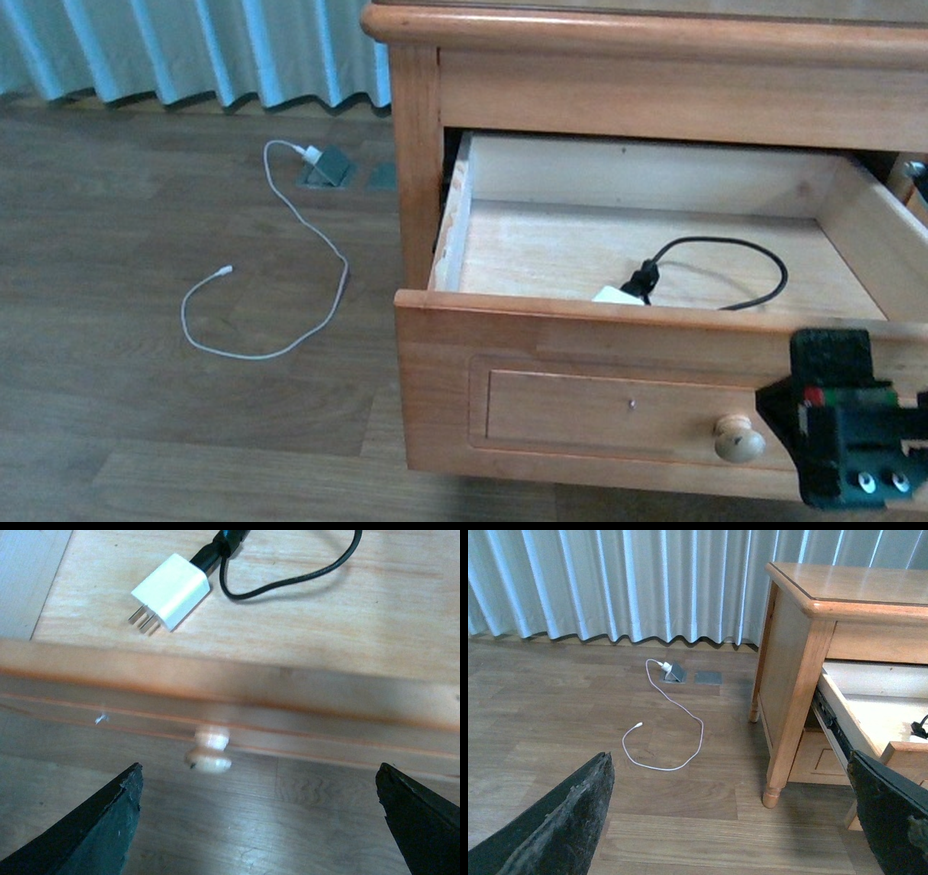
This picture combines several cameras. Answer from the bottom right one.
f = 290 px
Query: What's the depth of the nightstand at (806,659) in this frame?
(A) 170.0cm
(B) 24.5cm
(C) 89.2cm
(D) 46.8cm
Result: D
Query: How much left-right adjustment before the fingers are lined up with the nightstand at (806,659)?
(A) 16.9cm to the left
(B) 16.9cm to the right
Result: B
